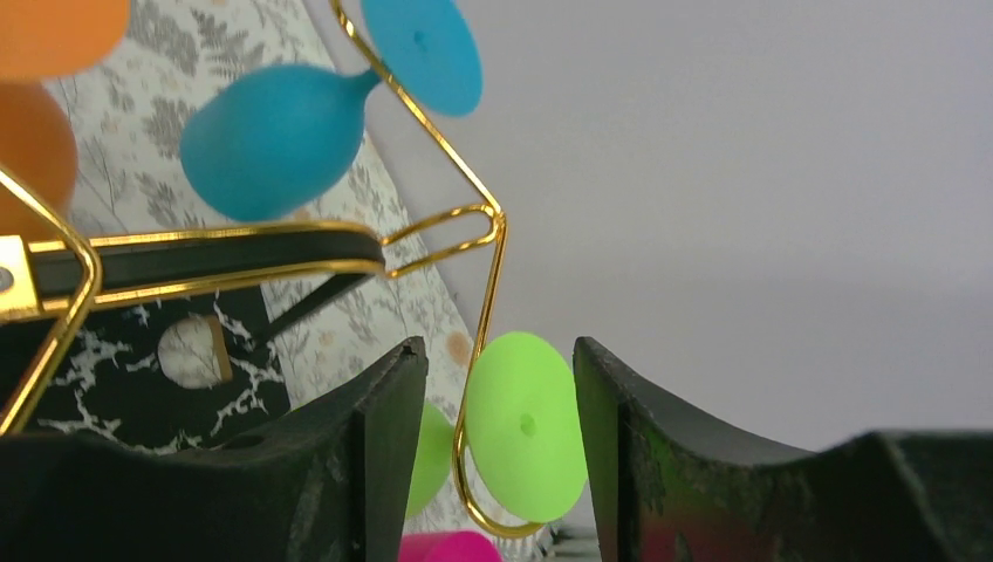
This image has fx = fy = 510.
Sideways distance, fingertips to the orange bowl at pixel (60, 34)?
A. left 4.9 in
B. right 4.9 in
A
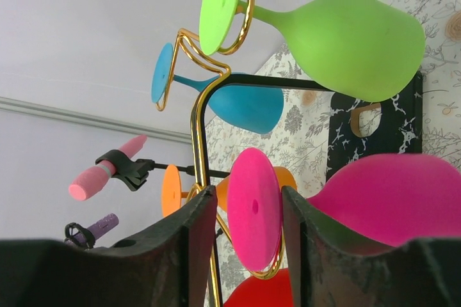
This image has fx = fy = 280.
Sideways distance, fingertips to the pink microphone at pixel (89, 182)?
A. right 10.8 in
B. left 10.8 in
B
